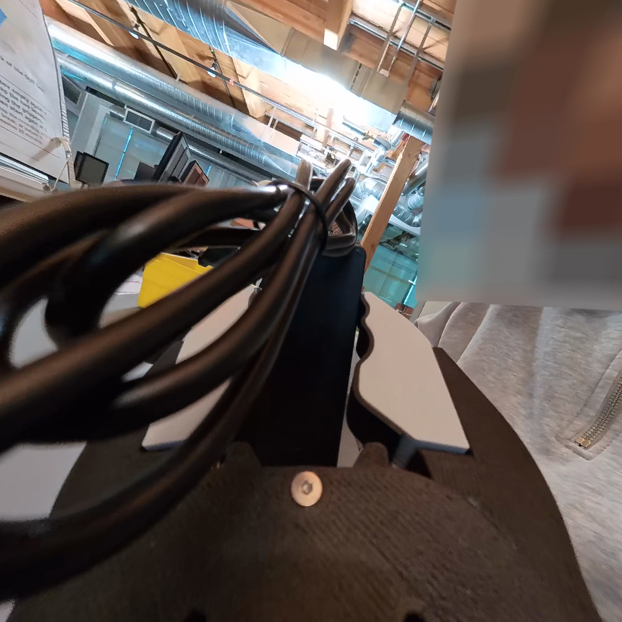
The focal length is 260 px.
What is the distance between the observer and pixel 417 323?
1.372 feet

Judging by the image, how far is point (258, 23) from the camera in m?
2.21

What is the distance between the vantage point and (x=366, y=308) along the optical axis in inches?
4.39

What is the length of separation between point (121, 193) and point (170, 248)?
0.45 inches

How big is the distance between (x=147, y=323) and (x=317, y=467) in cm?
4.2

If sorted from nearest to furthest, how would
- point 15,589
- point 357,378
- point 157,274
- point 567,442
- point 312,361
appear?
point 15,589
point 357,378
point 312,361
point 567,442
point 157,274

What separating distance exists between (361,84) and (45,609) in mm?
3127

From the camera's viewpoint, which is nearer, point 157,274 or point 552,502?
point 552,502

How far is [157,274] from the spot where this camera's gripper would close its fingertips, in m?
0.42

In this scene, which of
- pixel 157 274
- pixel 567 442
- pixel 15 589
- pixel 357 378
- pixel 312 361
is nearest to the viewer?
pixel 15 589

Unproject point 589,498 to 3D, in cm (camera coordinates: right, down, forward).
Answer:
(17.9, 12.0, 16.8)

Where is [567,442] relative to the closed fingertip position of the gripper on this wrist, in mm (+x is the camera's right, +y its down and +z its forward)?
(197, 109, 54)

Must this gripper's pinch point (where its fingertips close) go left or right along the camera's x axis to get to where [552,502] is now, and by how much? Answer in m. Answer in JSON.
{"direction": "right", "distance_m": 0.049}

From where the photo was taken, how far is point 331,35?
241.0 cm

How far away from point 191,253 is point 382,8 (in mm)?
3079

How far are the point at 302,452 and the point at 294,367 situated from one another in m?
0.04

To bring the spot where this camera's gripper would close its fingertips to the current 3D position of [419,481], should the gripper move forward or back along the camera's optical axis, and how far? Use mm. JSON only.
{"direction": "back", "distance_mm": 93}

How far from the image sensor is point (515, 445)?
0.202ft

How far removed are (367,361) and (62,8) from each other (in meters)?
7.51

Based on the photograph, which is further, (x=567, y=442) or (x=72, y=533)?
(x=567, y=442)

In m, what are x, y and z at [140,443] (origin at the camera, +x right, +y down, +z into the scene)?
(-0.040, 0.031, 0.062)

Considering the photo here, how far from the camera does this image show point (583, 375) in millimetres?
212

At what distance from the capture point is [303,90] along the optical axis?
257.0cm

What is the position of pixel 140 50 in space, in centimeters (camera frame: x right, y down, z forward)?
(-292.8, -448.3, 448.8)

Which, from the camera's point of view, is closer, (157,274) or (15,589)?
(15,589)

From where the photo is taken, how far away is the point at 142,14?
340.9cm

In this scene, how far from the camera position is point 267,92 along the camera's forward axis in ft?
13.68
